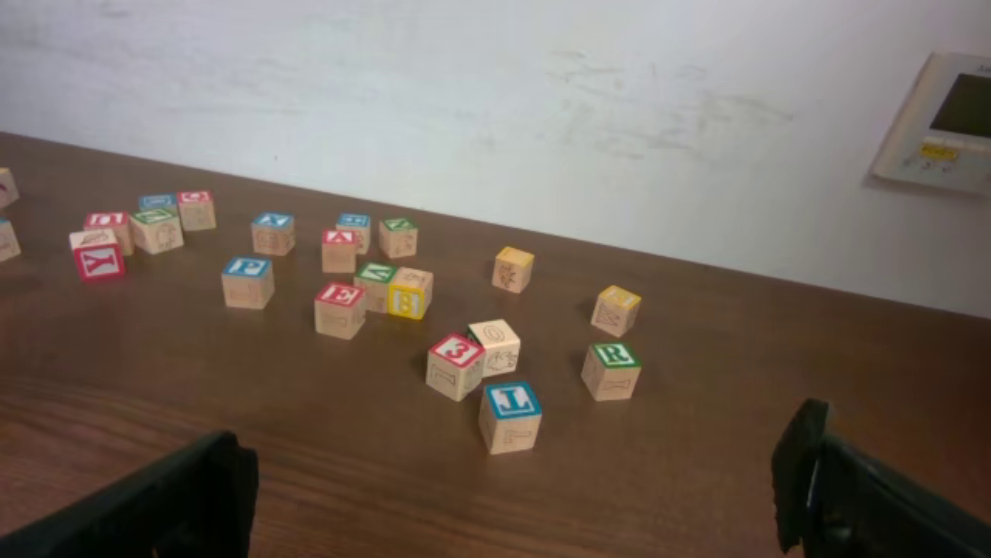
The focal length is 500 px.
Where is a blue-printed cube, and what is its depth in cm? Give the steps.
Position in the image: (250, 276)
Edges: (247, 258), (247, 307)
Span in pixels = 307 - 258 = 49 px
Physical span: about 4.1 cm
Distance = focal length * physical span / span in pixels = 500 * 4.1 / 49 = 41.8 cm
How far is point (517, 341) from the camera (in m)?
0.374
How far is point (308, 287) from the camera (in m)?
0.451
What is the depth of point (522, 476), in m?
0.304
